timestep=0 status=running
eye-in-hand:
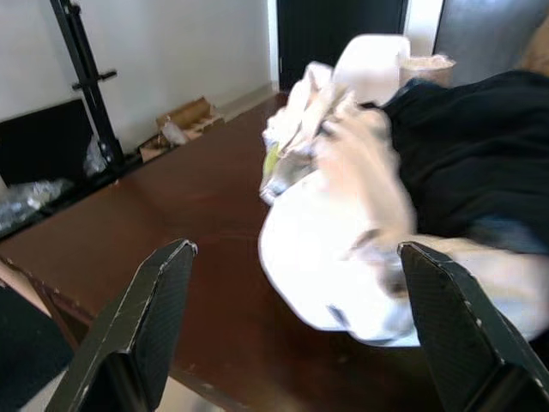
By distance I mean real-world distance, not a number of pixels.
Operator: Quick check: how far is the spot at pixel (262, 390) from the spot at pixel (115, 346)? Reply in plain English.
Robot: About 0.205 m, straight-line.
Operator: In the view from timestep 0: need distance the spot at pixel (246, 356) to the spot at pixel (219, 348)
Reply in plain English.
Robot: Straight line: 0.023 m.
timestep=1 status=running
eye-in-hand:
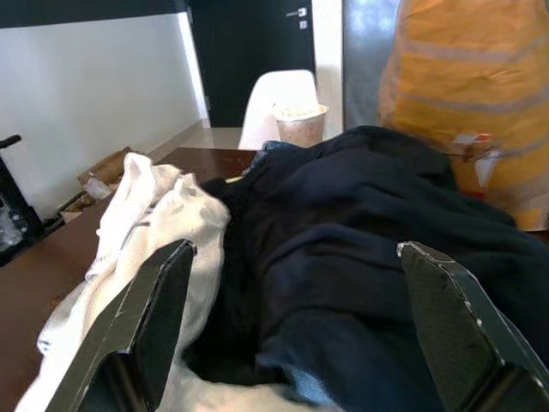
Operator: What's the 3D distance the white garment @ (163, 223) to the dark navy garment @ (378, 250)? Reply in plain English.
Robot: That's roughly 0.151 m.
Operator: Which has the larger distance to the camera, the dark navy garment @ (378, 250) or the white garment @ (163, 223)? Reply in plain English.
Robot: That would be the white garment.
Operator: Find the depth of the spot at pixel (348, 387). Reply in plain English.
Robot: That's 0.149 m.
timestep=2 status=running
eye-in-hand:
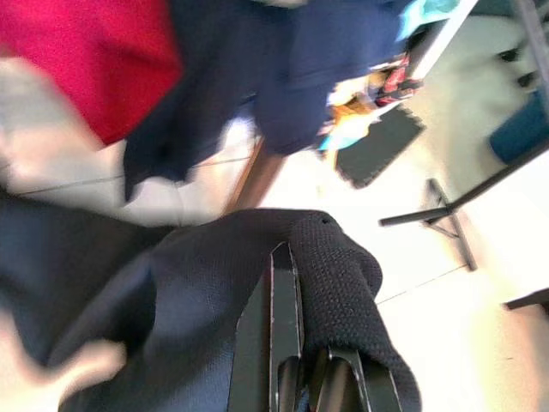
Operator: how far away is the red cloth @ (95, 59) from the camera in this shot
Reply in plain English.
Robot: Roughly 0.250 m from the viewpoint.
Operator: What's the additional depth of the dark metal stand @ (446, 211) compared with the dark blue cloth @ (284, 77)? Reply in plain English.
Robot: The gap is 0.933 m.
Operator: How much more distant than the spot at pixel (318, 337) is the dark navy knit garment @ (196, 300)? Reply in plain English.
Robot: About 0.062 m further away.
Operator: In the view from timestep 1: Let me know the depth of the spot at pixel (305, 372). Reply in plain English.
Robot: The spot at pixel (305, 372) sits about 0.162 m away.
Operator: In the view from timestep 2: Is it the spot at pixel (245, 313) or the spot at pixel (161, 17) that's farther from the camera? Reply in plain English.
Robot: The spot at pixel (161, 17) lies farther out.
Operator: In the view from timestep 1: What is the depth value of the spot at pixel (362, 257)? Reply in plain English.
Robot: Roughly 0.212 m.
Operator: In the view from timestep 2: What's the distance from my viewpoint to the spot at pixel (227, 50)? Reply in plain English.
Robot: About 0.261 m from the camera.
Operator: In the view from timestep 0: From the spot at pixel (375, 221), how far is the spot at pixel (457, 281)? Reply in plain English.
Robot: Roughly 0.099 m in a straight line.
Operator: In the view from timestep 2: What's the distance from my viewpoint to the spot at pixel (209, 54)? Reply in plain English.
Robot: I'd say 0.261 m.
